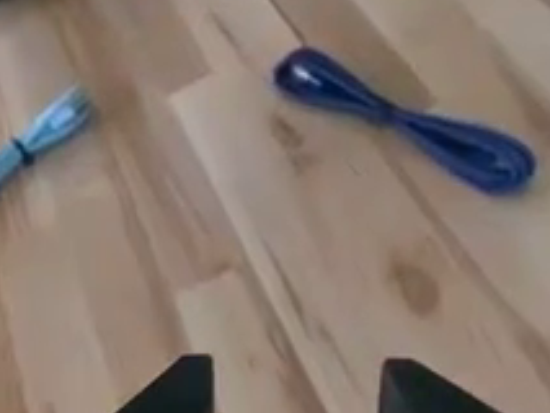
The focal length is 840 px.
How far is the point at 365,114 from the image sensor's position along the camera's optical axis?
1.595ft

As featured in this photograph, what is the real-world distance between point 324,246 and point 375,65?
13.5cm

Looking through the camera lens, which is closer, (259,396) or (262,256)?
(259,396)

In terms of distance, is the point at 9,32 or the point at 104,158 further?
the point at 9,32

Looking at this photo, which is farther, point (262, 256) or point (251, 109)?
point (251, 109)

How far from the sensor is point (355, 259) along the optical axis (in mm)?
430

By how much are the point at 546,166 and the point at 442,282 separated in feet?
0.288

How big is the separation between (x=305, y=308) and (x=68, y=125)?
21.3 cm

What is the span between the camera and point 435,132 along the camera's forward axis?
456 millimetres

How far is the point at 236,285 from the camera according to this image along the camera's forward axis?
435mm

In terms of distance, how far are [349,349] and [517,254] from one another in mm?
95

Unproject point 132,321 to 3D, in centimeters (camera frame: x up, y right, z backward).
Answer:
(-6.1, -7.5, -43.4)

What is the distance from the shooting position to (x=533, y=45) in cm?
49.9

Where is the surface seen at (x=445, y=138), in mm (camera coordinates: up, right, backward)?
(35, 89, -452)

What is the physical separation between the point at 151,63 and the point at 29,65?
0.313 ft

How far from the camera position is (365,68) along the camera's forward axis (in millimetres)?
517

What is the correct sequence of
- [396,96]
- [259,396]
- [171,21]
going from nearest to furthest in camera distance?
[259,396] < [396,96] < [171,21]

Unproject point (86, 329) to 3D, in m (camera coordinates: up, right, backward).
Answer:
(-0.065, -0.101, -0.438)

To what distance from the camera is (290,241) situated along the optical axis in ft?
1.464

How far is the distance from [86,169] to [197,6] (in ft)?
0.504

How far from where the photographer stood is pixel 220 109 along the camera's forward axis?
52.3cm

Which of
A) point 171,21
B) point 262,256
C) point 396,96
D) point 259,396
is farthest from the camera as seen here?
point 171,21

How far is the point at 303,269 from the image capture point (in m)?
0.432
